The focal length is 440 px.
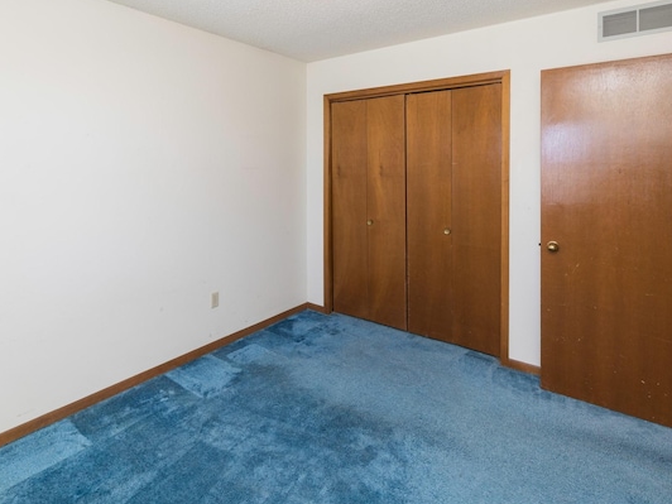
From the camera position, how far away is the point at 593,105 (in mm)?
2558

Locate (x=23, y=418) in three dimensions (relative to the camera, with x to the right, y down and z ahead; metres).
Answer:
(-1.66, 0.88, 2.24)

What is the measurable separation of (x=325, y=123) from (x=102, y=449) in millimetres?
3051

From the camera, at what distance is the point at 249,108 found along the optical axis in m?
3.48

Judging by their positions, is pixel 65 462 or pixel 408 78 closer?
pixel 65 462

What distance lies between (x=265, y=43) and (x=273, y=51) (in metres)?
0.25

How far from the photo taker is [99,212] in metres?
2.52

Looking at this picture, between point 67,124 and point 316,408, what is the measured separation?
6.98 ft

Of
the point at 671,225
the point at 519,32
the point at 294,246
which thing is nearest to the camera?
the point at 671,225

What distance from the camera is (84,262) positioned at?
96.9 inches

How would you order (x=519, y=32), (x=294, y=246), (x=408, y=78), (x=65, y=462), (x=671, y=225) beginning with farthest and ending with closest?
1. (x=294, y=246)
2. (x=408, y=78)
3. (x=519, y=32)
4. (x=671, y=225)
5. (x=65, y=462)

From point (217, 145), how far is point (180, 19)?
0.86m

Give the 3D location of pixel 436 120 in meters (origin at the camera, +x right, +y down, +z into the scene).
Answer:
(0.76, -1.00, 3.40)

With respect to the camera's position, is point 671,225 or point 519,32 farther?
point 519,32

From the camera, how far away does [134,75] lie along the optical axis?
2.63 m

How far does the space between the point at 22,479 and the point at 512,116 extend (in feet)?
11.2

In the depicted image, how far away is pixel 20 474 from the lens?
195 centimetres

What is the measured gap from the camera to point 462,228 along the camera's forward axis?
3.38m

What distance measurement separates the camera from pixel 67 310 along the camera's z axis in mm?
2403

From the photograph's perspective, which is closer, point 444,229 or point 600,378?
point 600,378

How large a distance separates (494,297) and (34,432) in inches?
119

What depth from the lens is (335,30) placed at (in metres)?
3.07

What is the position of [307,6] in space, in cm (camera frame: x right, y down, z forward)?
(-17, -146, 260)
